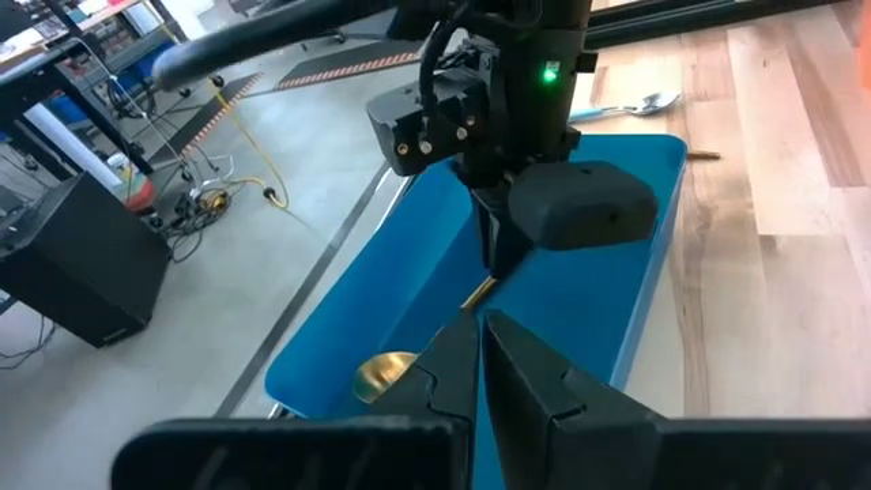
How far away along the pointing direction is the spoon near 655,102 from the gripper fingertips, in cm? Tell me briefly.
That'd be 34.1 cm.
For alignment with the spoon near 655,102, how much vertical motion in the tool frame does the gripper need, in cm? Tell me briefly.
Go 4.4 cm up.
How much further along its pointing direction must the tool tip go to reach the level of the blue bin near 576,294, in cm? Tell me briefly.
Around 18.1 cm to go.
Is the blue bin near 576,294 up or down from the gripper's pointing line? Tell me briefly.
It's down in the gripper's frame.
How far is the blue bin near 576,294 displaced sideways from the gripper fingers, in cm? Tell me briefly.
8.4 cm to the right.
